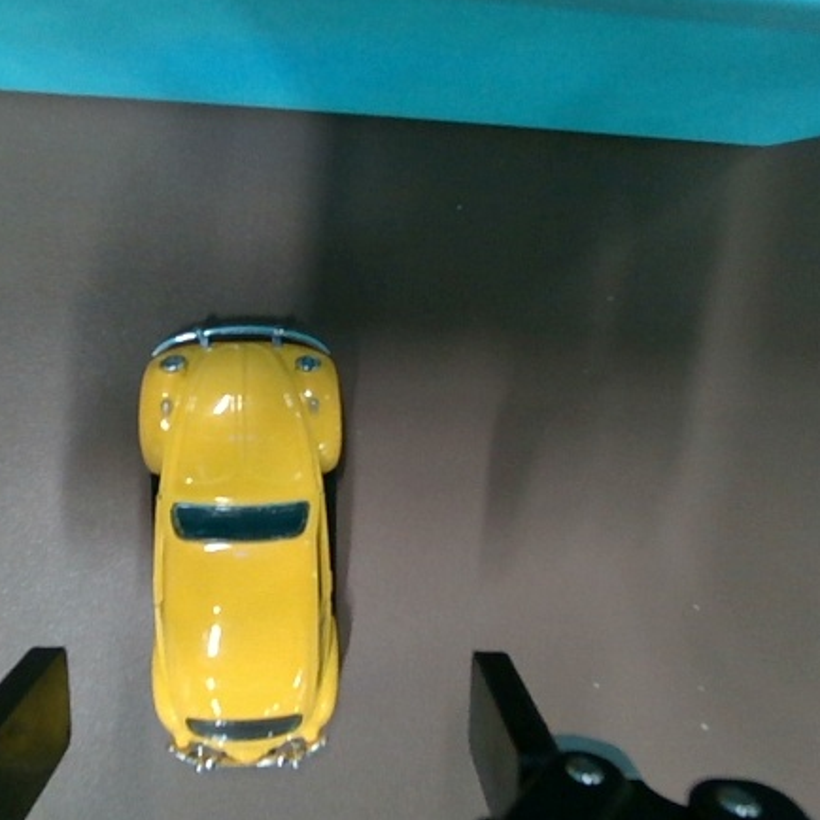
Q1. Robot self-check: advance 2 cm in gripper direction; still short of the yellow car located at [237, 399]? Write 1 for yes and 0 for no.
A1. 0

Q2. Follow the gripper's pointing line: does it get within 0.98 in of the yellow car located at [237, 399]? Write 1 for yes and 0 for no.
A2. 0

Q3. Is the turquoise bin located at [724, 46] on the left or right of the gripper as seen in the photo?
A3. For the turquoise bin located at [724, 46], it's right.

